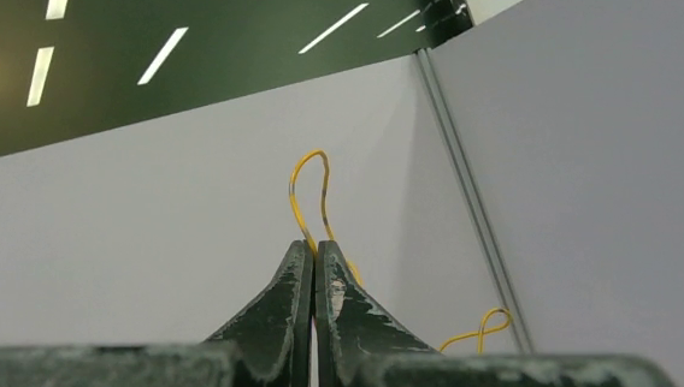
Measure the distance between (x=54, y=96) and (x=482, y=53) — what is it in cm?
297.4

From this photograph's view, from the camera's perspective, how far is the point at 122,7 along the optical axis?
3093 millimetres

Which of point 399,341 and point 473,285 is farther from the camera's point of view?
point 473,285

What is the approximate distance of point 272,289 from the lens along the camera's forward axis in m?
0.10

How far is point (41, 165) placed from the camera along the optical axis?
0.68m

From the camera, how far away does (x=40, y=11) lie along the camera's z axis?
9.274 ft

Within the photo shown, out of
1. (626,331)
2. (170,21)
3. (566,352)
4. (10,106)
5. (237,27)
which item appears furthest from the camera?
(237,27)

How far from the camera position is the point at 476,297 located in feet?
3.59

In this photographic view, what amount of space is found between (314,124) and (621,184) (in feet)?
1.75

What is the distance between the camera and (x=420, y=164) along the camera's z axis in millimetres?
1069

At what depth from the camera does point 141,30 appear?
10.632ft

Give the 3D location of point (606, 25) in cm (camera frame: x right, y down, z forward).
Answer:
(42.4, -27.0, 84.4)

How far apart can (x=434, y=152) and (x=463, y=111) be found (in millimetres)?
106

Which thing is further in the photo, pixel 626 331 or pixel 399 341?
pixel 626 331

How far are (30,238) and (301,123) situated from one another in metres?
0.46

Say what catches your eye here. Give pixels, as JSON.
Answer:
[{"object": "yellow cable", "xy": [292, 194]}]

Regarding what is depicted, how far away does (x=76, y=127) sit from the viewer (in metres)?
3.35

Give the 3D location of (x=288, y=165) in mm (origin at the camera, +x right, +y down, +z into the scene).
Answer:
(-93, -49, 895)
